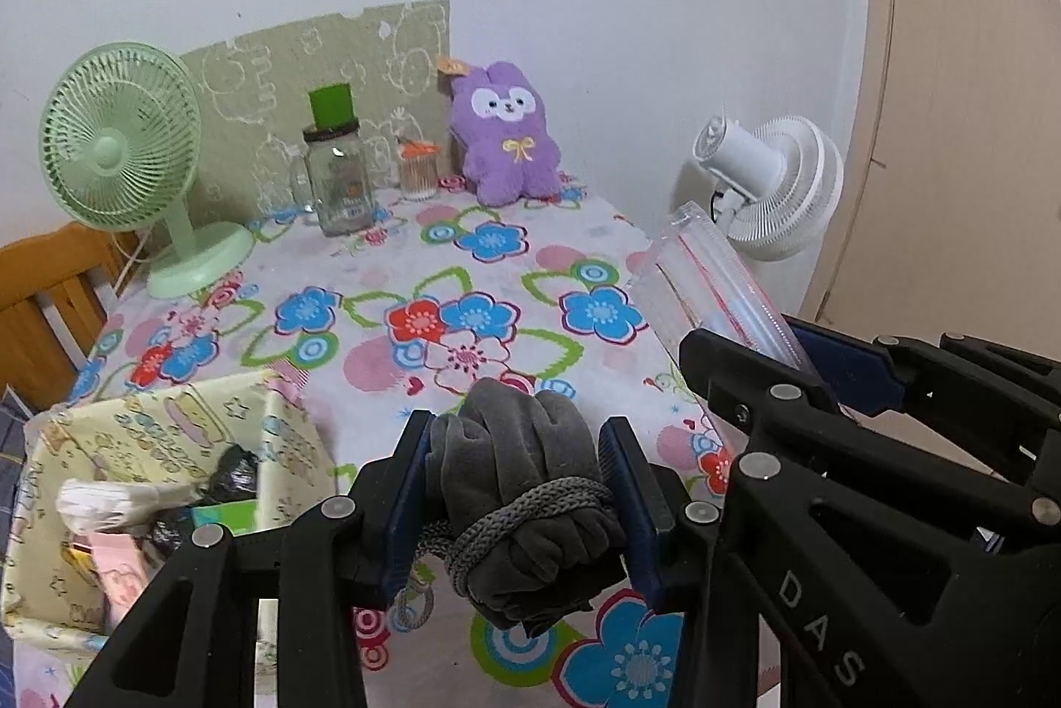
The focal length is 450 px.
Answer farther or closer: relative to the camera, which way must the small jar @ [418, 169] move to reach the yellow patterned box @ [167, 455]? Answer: Closer.
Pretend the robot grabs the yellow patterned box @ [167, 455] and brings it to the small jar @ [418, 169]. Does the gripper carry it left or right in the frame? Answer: Right.
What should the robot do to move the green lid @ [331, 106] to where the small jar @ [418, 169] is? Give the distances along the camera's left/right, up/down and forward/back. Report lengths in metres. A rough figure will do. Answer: Right 0.08 m, down 0.04 m and forward 0.13 m.
